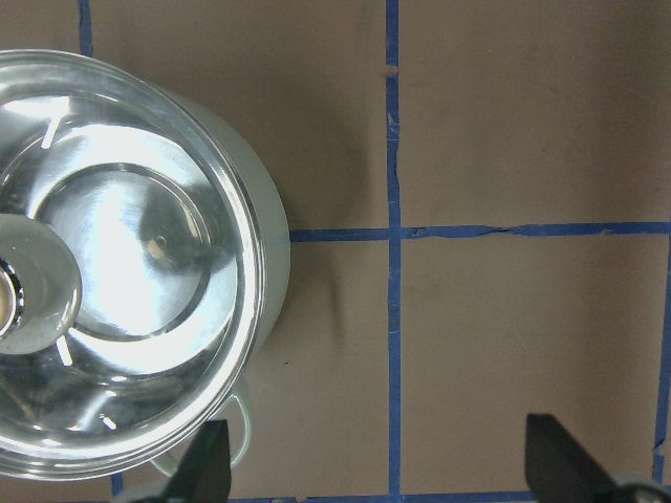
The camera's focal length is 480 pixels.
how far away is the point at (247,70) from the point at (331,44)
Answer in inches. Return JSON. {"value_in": 2.7}
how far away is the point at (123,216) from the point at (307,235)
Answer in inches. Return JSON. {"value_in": 5.5}
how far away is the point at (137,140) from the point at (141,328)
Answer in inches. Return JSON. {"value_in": 5.3}
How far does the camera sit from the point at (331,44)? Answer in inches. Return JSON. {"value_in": 15.0}
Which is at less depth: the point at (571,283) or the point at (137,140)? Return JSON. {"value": "point at (137,140)"}
